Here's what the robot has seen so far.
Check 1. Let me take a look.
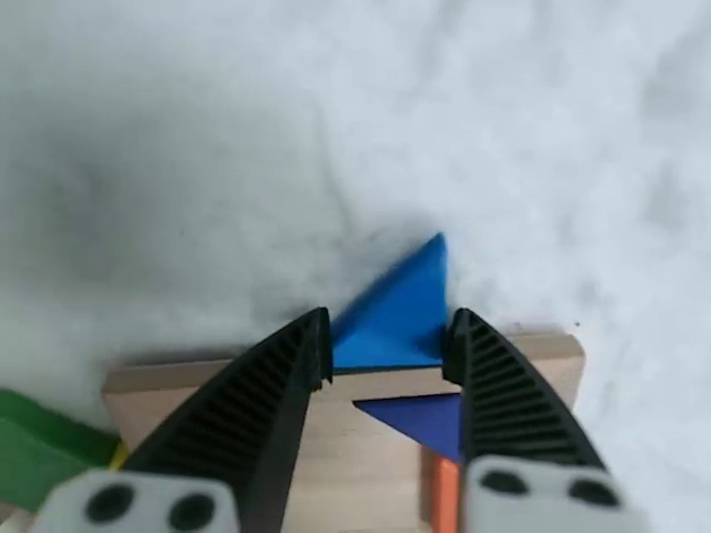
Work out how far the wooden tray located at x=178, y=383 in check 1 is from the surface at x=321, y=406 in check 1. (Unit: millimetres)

38

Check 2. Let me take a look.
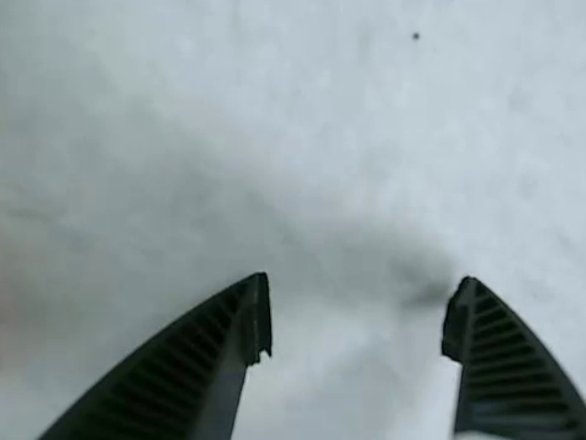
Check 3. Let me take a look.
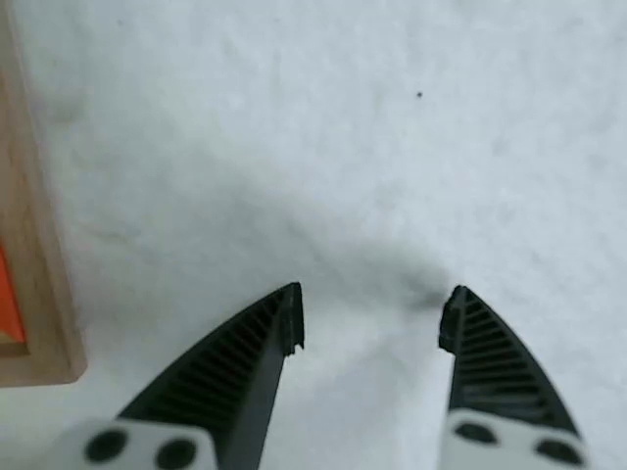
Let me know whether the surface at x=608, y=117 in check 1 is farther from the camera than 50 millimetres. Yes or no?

yes

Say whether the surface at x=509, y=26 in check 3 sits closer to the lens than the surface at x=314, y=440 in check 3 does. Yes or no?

yes

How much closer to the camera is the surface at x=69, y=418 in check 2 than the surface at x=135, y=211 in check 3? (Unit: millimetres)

32

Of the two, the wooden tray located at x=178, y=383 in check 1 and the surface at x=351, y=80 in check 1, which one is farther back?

wooden tray located at x=178, y=383 in check 1

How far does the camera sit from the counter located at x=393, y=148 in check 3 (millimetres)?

117

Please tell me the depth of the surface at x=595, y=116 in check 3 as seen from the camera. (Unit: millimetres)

118

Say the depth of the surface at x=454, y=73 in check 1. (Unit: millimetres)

93

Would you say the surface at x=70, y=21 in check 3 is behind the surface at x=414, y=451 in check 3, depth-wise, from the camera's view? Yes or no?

no

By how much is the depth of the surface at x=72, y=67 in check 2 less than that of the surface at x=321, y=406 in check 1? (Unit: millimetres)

28

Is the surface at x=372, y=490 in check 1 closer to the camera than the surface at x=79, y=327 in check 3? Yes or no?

no

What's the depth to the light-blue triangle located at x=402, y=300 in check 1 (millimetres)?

114

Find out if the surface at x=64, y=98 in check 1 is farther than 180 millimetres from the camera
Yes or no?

no

